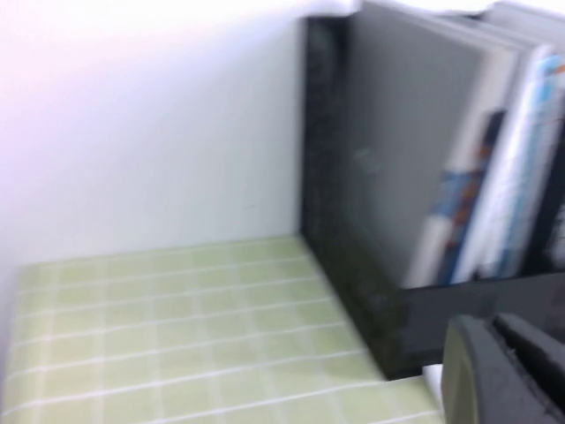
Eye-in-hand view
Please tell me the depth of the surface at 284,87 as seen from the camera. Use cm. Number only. 62.2
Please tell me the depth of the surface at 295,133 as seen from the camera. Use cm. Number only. 65.6
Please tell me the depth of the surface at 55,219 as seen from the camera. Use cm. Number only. 62.1
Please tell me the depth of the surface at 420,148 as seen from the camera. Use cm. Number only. 45.4
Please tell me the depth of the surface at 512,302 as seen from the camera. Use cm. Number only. 47.6
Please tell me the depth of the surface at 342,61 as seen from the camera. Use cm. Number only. 57.6
